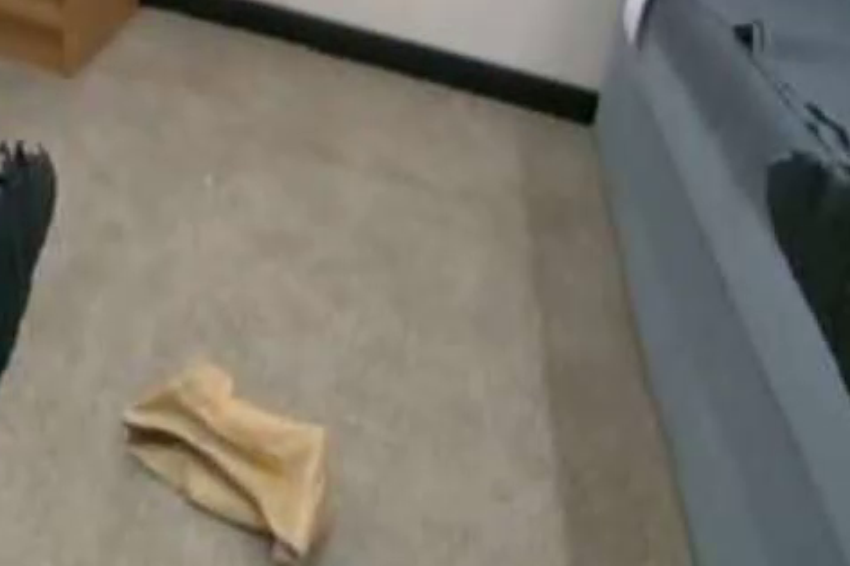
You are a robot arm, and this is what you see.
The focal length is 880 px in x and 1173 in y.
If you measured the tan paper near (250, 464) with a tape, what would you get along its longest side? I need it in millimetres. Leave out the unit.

168

